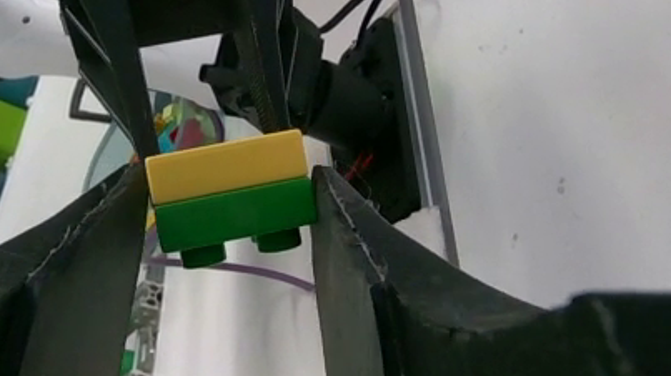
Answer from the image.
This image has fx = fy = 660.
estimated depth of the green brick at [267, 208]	132 mm
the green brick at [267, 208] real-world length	31 mm
